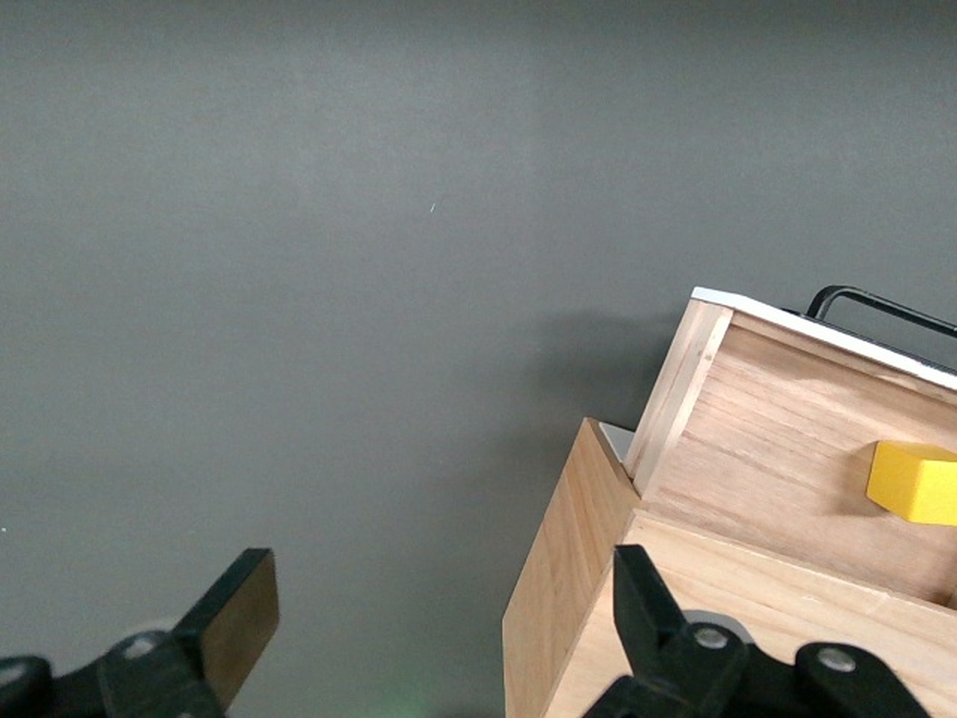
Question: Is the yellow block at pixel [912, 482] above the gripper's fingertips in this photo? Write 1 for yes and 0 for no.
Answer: 1.

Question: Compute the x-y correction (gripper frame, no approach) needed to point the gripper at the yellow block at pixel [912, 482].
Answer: 323 mm to the right and 45 mm down.

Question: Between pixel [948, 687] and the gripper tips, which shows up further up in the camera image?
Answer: The gripper tips.

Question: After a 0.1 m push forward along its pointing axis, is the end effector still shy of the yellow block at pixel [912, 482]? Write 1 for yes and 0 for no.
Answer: 1

